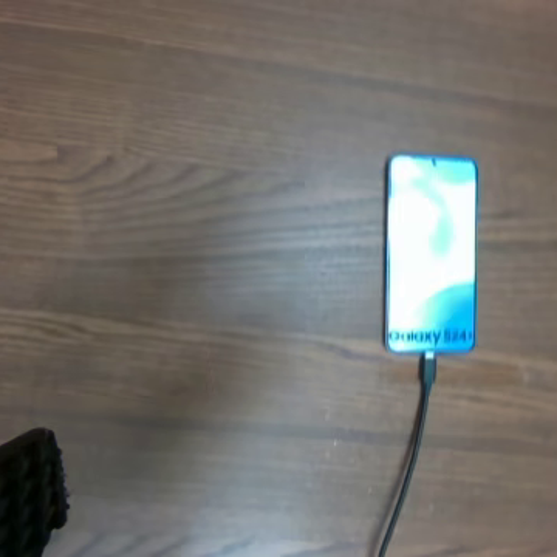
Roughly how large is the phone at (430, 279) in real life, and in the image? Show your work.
Actual size: about 15.7 cm
Edge pixels: (429, 350), (432, 156)
Apparent size = sqrt((432 - 429)^2 + (350 - 156)^2) = 194 px
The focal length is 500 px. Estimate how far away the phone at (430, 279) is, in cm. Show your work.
Distance = focal length * actual size / apparent size = 500 * 15.7 / 194 = 40.5 cm
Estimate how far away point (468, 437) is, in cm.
41.6
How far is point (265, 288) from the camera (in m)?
0.393
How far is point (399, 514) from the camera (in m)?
0.408
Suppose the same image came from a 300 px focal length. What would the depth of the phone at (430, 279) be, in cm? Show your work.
Distance = focal length * actual size / apparent size = 300 * 15.7 / 194 = 24.3 cm
